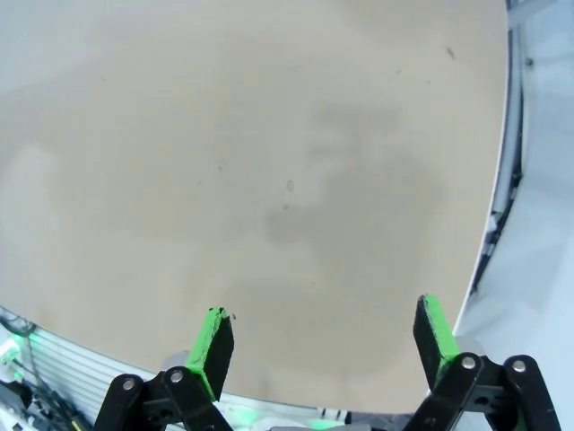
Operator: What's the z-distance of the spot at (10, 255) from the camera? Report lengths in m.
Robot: 0.388 metres
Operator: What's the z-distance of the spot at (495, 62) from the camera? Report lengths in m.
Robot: 0.287 metres
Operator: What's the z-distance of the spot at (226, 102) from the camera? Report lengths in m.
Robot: 0.322 metres
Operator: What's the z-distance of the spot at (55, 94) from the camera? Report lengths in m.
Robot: 0.325 metres
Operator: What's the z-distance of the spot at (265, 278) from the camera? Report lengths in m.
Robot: 0.369 metres
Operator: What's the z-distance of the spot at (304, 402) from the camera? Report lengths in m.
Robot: 0.417 metres
